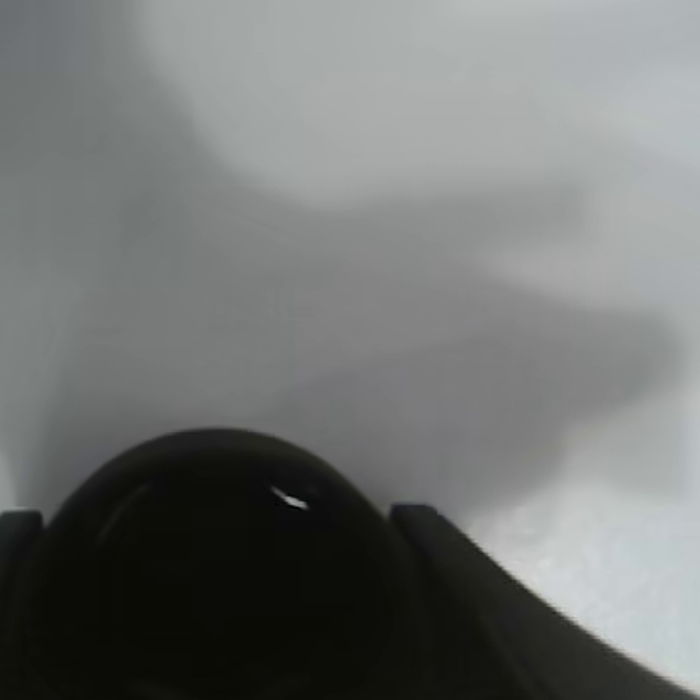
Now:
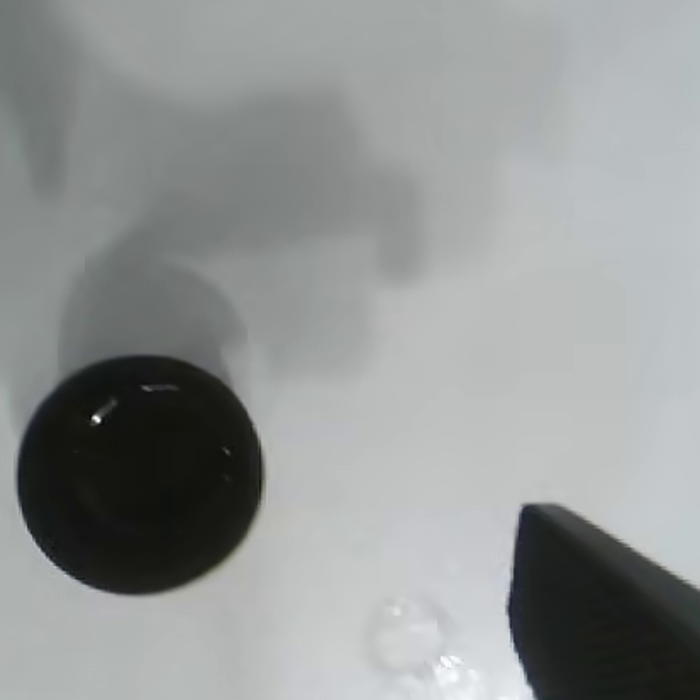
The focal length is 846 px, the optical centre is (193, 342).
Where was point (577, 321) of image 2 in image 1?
out of view
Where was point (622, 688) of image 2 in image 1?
on the gripper
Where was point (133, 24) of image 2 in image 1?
out of view
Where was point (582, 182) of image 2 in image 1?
out of view
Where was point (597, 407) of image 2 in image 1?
out of view
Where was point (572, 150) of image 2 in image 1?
out of view
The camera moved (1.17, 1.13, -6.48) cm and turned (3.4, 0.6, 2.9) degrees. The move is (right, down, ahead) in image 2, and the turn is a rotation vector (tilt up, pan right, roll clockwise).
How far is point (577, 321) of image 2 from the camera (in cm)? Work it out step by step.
Match in image 1: out of view, so can't triangulate
Depth by eye ≈ 23.2 cm
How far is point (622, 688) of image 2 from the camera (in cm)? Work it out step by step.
Match in image 1: it moves with the camera, so can't triangulate
Depth by eye ≈ 9.3 cm
